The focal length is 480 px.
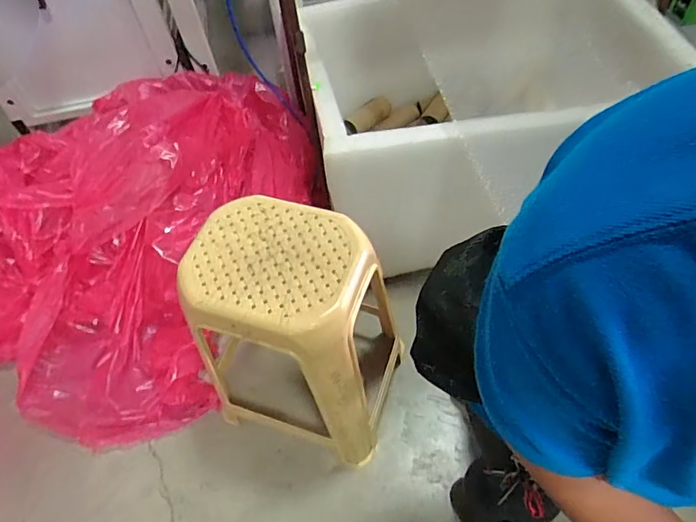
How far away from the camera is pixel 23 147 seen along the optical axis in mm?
1493

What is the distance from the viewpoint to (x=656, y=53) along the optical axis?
1585 millimetres

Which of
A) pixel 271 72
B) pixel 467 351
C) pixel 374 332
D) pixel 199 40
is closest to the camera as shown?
pixel 467 351

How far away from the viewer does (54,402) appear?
130.0 centimetres

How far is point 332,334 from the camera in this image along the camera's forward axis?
2.657ft

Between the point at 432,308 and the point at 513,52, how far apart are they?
0.83m

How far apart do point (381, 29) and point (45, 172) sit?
1.11 meters

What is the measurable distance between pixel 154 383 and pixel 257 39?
1.63 metres

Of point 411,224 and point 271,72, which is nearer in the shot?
point 411,224

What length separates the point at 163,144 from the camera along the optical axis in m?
1.35

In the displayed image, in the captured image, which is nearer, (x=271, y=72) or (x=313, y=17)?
(x=313, y=17)

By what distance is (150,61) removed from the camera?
1715 mm

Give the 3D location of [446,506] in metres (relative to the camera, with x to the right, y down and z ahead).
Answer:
(0.238, 0.594, 1.165)

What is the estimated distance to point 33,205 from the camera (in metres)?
1.39

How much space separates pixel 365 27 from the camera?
4.969 ft

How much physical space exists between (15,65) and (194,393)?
1.23m

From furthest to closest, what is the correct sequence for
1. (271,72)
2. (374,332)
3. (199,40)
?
1. (271,72)
2. (199,40)
3. (374,332)

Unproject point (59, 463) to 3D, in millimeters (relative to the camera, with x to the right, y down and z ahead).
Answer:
(-735, 515, 1246)

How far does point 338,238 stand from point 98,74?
133.0cm

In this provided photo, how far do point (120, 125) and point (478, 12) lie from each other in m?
1.03

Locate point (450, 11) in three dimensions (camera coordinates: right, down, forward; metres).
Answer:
(0.256, -0.619, 1.195)

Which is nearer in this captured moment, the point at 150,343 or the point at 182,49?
the point at 150,343

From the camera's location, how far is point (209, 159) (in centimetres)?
141.9
